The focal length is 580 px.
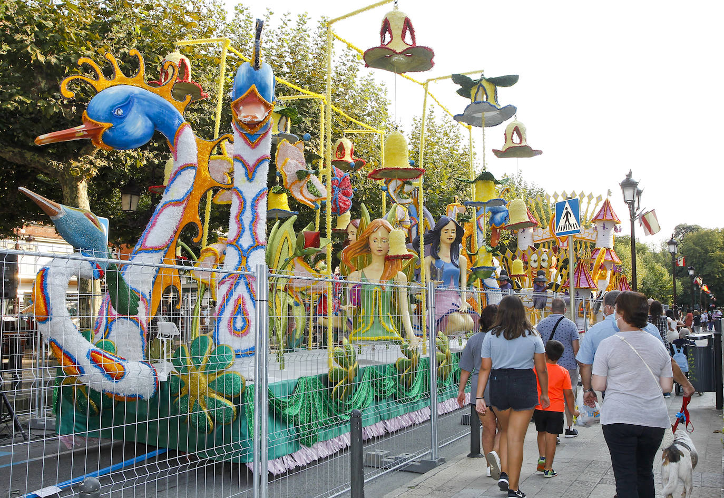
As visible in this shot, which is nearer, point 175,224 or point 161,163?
point 175,224

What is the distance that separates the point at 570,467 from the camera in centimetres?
604

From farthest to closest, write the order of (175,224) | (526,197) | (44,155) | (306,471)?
(526,197) → (44,155) → (175,224) → (306,471)

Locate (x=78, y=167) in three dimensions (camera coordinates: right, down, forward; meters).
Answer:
(-5.42, -1.56, 11.14)

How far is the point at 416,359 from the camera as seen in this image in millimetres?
7363

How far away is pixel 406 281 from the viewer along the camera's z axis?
11.0 m

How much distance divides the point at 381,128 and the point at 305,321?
50.8 feet

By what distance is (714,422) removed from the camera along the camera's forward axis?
8.27 m

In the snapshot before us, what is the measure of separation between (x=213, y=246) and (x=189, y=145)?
6.54 ft

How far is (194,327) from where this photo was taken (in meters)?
6.78

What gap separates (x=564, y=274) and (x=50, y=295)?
62.8 feet

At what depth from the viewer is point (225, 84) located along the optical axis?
15.4 metres

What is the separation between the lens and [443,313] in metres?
8.89

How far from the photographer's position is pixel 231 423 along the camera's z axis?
5.14 metres

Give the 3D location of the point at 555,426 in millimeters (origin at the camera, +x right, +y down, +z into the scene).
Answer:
(1816, 1665, 5477)

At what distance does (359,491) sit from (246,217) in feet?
13.9

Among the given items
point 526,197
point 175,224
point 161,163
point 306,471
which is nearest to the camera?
point 306,471

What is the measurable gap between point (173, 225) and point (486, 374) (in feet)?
14.0

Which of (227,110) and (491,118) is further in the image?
(227,110)

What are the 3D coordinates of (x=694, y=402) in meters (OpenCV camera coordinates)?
(5.83, 2.69, 10.20)

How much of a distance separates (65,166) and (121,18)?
3.29 meters

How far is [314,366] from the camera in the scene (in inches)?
267

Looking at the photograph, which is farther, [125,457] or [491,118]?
[491,118]
